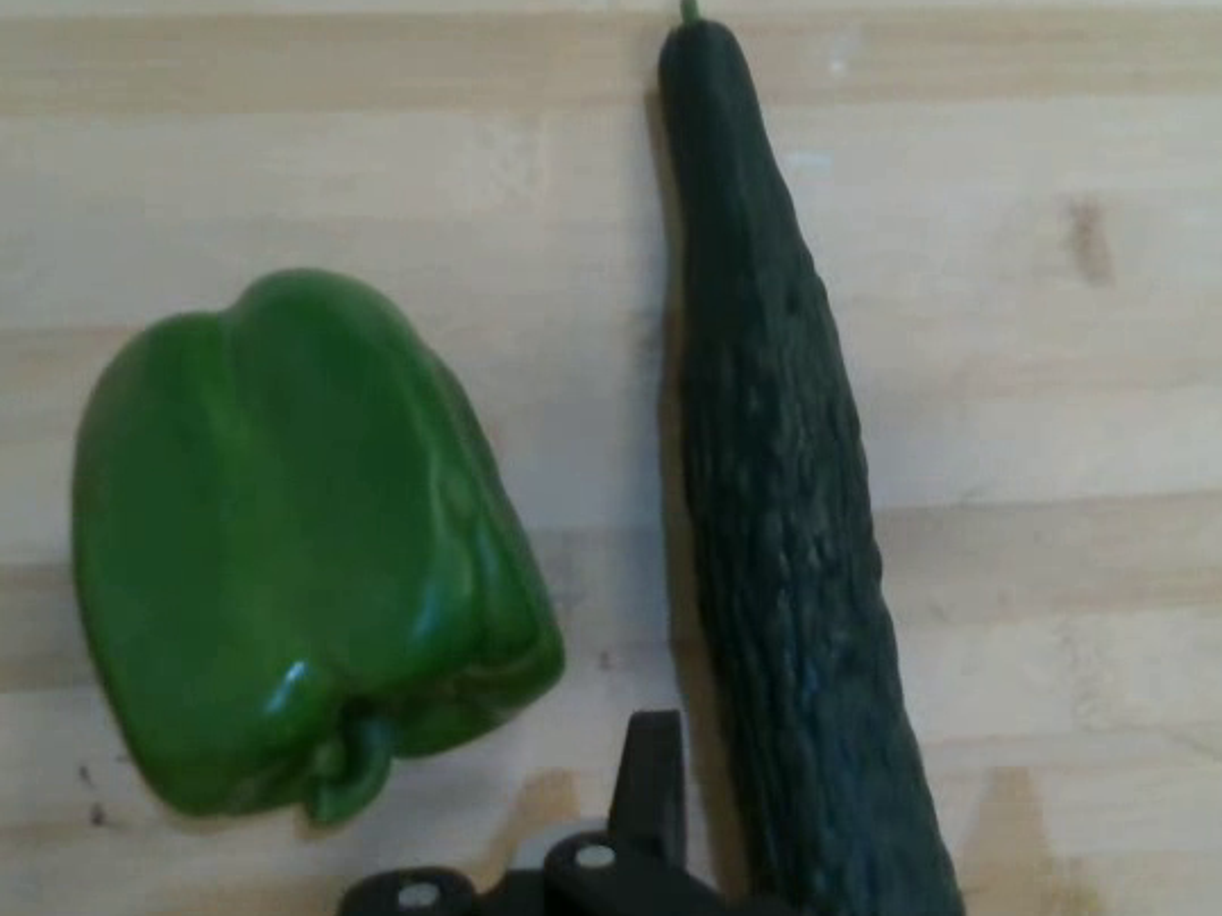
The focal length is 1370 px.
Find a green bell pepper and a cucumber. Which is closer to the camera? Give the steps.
Green bell pepper: pixel (309, 586), depth ≈ 20.4 cm
Cucumber: pixel (844, 840), depth ≈ 22.7 cm
Compare the depths: 20.4 < 22.7
Closer to the camera: green bell pepper
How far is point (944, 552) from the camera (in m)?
0.280
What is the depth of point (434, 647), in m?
0.203
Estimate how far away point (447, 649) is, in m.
0.204
